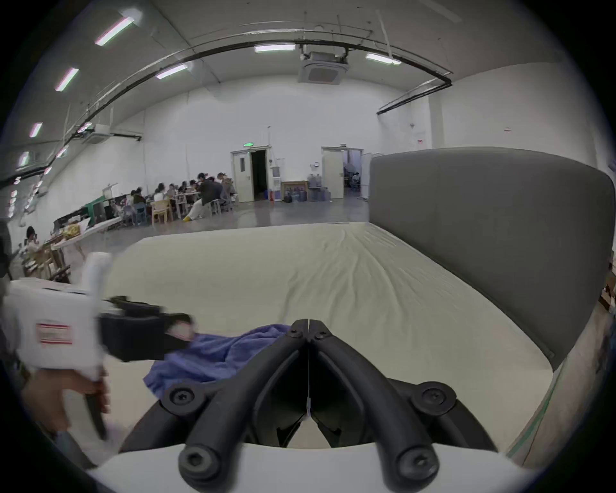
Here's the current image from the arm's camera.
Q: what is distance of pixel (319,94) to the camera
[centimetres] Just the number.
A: 564.3
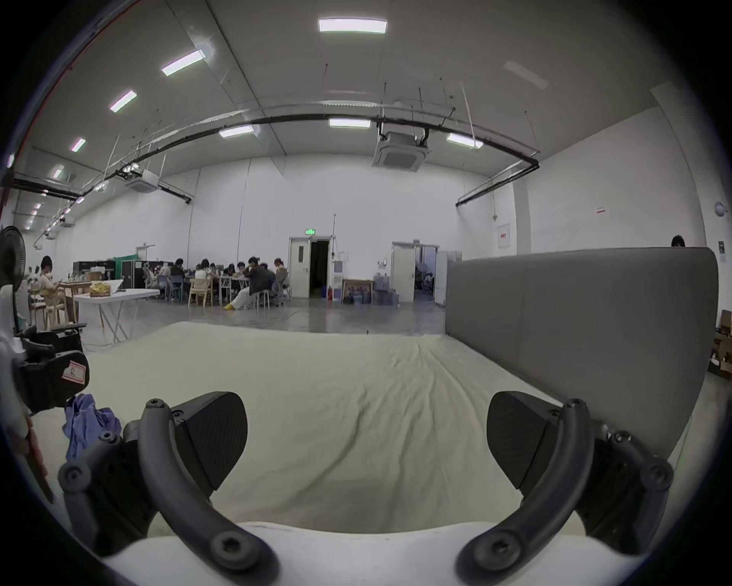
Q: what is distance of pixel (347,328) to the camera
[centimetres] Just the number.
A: 385.3
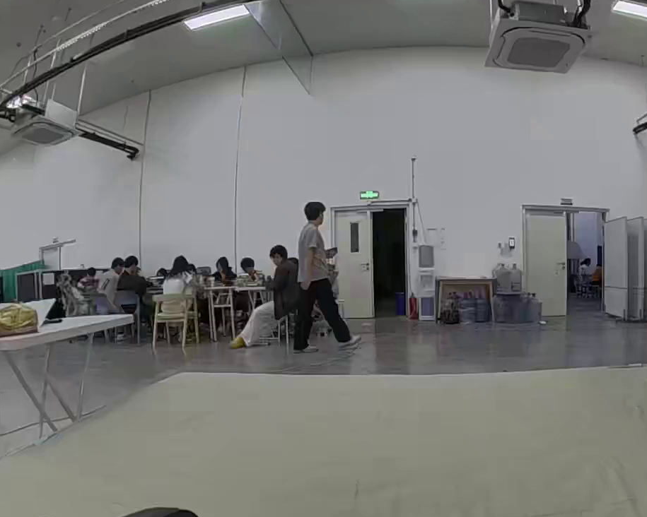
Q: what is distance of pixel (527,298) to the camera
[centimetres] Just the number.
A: 592.9
